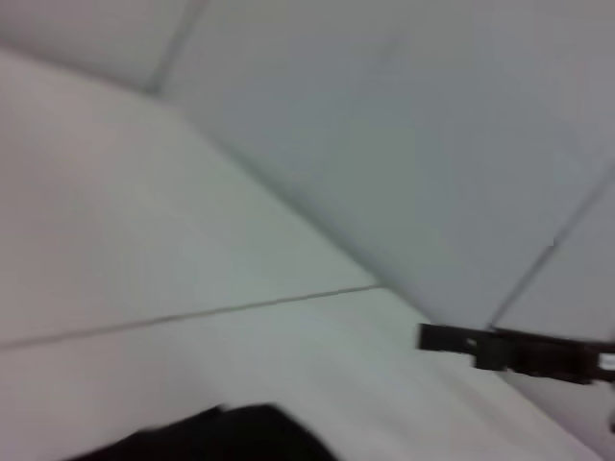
The depth gap between the surface at <315, 360> and the farther surface at <310, 158> is 36.7 centimeters.
Seen from the camera, the surface at <290, 250> lies at a depth of 80.6 centimeters.
The surface at <46, 317> appears at a camera distance of 42.4 centimeters.
As far as I can tell, the surface at <151, 323> is 48.9 centimeters from the camera.
